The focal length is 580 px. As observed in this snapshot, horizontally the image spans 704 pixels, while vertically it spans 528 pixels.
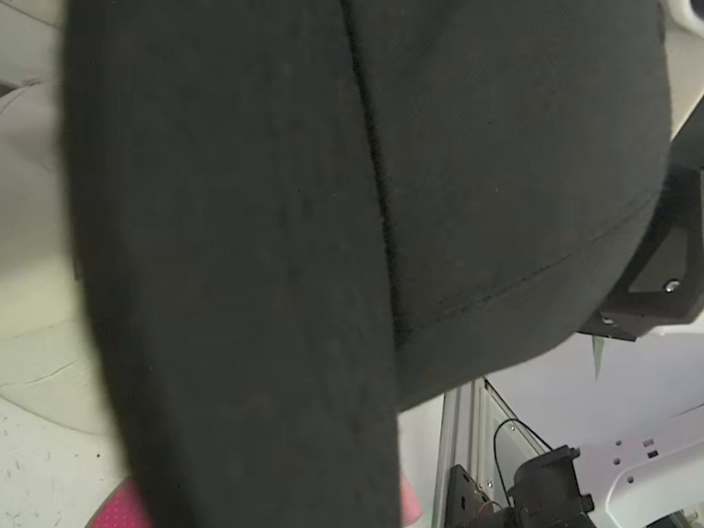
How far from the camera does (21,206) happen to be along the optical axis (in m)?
0.327

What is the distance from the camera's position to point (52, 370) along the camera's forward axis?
0.346 meters

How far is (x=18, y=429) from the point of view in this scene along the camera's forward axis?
32.6cm

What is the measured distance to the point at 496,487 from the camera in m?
0.717

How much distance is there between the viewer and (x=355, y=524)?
0.064 metres

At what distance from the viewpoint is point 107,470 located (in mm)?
350
